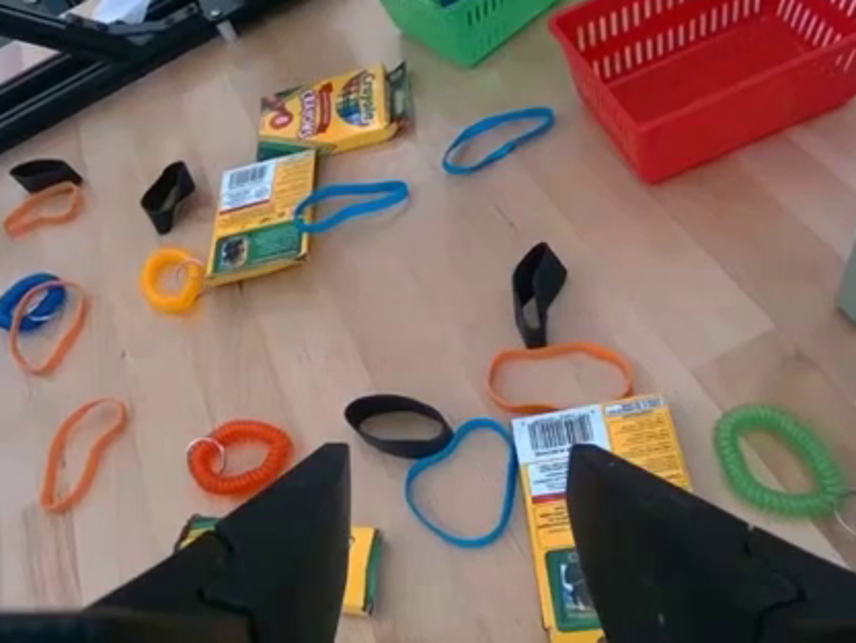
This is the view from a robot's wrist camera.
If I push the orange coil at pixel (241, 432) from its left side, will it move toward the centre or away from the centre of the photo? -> toward the centre
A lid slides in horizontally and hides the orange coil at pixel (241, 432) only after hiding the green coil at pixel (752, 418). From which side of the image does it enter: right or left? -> right
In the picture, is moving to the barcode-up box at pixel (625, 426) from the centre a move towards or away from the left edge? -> away from
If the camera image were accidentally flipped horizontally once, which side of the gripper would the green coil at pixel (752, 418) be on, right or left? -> left
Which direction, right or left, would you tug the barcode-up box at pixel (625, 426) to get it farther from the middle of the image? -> right
